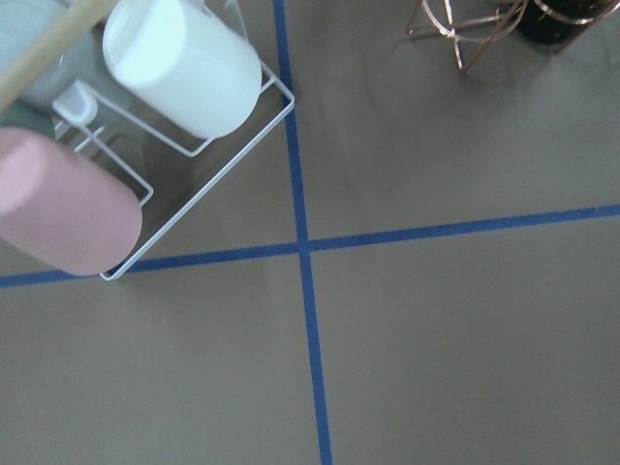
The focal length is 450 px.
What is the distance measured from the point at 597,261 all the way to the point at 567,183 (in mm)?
74

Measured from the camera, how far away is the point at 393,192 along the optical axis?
1.324 feet

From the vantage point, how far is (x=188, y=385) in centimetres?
39.2

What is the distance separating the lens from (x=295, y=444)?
39.0 centimetres

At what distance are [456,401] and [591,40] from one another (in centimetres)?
35.1

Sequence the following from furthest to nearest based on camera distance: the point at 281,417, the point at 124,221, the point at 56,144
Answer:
the point at 281,417, the point at 124,221, the point at 56,144

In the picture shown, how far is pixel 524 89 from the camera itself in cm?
41.0

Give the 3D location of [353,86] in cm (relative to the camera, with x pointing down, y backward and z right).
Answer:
(-13.5, -40.9, 3.9)

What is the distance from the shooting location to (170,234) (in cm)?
40.0

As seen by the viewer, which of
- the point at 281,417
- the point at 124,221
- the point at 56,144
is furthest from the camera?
the point at 281,417

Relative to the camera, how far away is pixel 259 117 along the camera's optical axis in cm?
40.5

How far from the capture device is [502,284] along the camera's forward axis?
1.311 feet

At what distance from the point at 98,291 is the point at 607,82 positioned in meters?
0.497

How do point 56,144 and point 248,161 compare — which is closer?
point 56,144

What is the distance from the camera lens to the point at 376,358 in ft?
1.295

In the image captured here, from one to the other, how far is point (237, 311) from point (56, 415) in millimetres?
180

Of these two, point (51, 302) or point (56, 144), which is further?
point (51, 302)

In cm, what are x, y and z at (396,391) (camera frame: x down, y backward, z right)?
(13.7, -39.3, 7.5)

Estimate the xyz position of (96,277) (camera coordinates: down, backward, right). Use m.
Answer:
(0.037, -0.397, -0.188)

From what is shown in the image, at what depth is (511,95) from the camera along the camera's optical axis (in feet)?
1.343

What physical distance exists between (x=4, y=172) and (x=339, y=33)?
0.296 meters

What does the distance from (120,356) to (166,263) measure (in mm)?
89

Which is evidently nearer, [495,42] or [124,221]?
[124,221]
